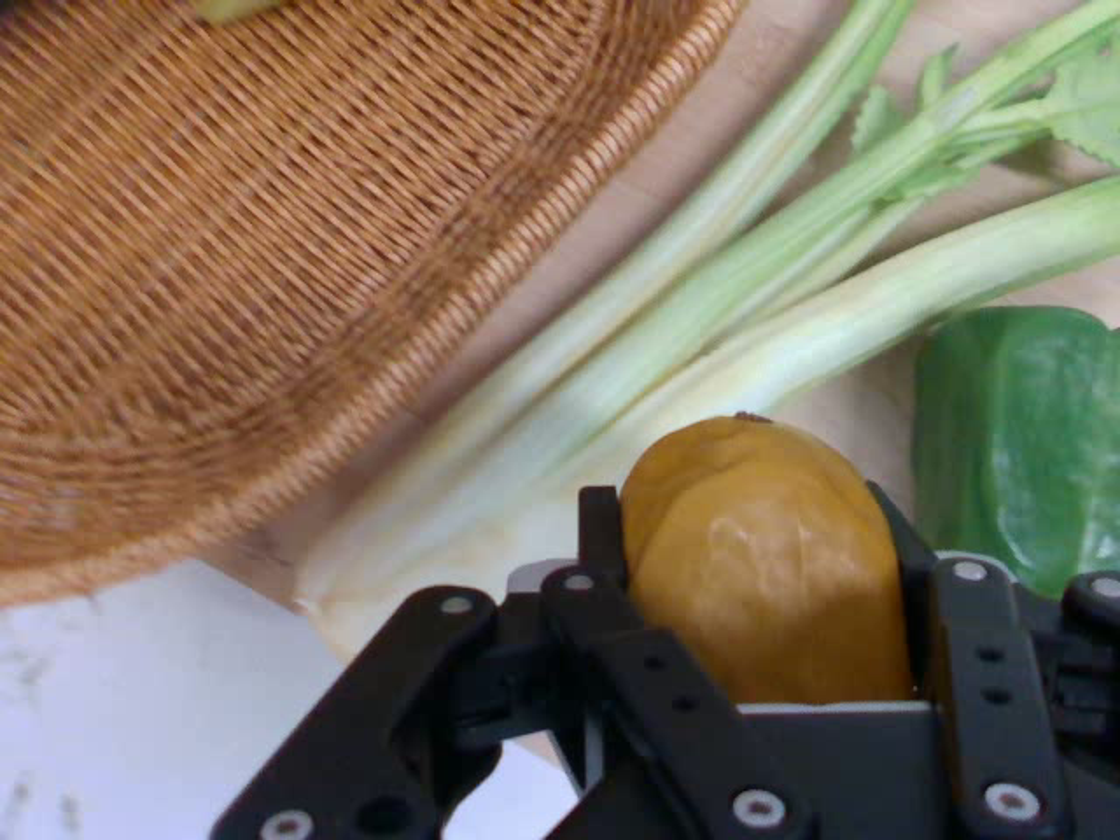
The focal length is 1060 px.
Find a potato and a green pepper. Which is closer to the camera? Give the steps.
Potato: at (770, 567), depth ≈ 15.3 cm
Green pepper: at (1024, 438), depth ≈ 26.0 cm
Compare the depths: 15.3 < 26.0
Closer to the camera: potato
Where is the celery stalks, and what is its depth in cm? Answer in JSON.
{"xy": [769, 291], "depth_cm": 30.5}
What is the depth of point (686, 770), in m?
0.10
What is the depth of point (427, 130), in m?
0.33
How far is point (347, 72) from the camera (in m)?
0.34
